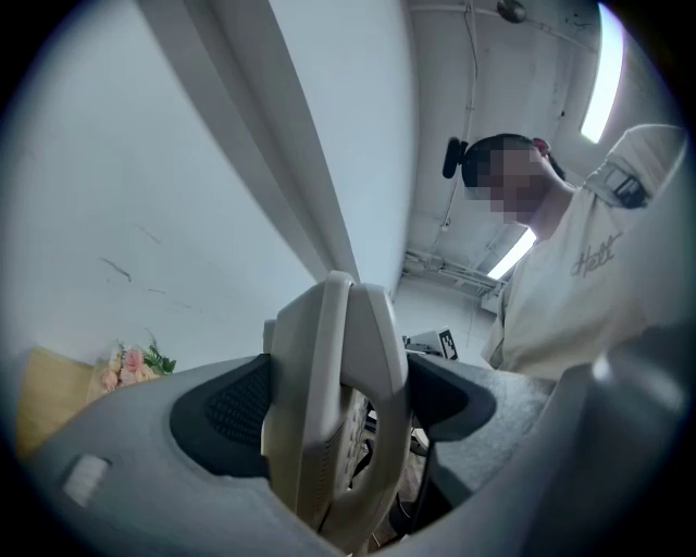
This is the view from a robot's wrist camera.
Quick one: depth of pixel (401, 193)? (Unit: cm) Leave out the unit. 131.6
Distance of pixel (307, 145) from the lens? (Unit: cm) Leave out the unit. 37.7
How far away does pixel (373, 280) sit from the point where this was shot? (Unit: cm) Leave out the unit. 129.5
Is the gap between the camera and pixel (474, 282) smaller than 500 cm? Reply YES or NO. YES.
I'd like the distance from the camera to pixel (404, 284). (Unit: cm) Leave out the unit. 352.0
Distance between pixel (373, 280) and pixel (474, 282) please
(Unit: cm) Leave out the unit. 262.8
